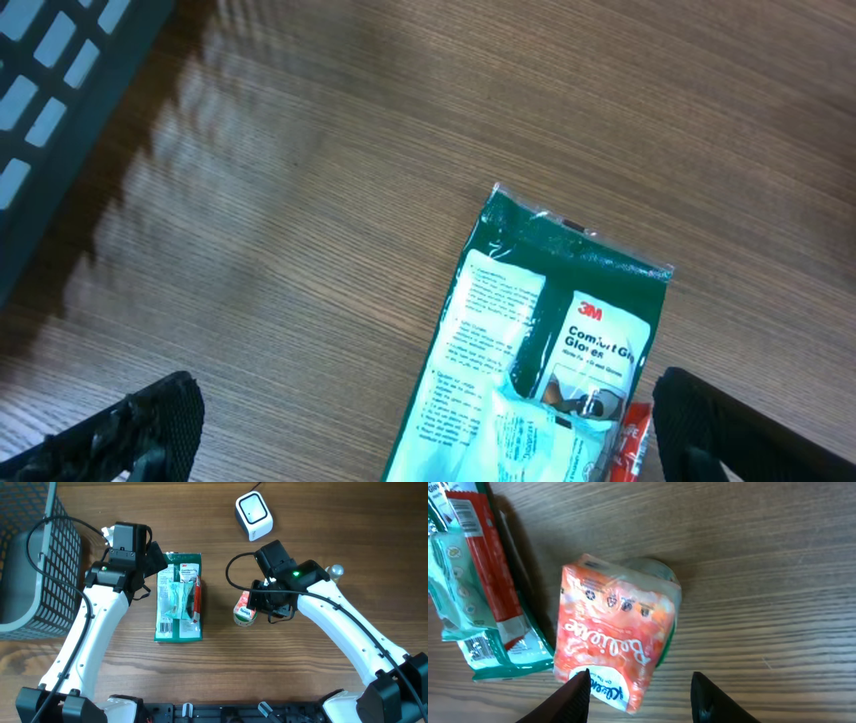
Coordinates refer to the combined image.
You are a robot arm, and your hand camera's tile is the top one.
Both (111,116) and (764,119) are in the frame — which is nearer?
(111,116)

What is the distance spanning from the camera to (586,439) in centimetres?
23.4

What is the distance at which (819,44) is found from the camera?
1.115 ft

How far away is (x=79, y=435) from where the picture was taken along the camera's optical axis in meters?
0.066

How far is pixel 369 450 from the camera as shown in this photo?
0.856ft

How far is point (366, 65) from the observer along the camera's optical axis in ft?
0.998

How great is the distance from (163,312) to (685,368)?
1.102 ft

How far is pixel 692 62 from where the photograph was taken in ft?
1.075

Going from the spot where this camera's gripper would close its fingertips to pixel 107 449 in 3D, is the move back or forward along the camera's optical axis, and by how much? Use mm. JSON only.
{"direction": "back", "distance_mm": 29}

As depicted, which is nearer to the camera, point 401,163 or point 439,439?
point 439,439

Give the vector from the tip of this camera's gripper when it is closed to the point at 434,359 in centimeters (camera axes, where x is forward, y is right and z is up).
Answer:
(16.2, 0.3, -3.5)

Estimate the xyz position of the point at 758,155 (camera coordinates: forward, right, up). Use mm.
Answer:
(319, 244, 64)

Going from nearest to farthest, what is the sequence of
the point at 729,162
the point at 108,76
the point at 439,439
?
1. the point at 439,439
2. the point at 108,76
3. the point at 729,162

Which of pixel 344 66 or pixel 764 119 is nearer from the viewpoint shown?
pixel 344 66

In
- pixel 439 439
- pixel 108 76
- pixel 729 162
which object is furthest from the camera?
pixel 729 162

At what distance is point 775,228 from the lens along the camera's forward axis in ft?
1.016

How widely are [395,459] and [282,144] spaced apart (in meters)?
0.208

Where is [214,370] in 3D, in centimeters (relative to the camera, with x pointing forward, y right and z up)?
(26.1, -13.0, -7.7)

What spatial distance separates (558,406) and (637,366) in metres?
0.058

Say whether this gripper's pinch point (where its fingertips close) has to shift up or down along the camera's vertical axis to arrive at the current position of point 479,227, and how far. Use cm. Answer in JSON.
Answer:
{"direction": "up", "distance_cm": 4.4}

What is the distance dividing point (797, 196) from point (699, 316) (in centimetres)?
12.4

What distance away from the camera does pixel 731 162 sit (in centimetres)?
31.6

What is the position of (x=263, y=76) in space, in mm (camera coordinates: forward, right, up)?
(296, -115, 113)

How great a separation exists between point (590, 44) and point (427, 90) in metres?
0.130

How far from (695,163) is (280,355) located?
314 millimetres

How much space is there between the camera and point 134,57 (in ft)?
0.927

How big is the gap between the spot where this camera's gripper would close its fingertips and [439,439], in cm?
17.0
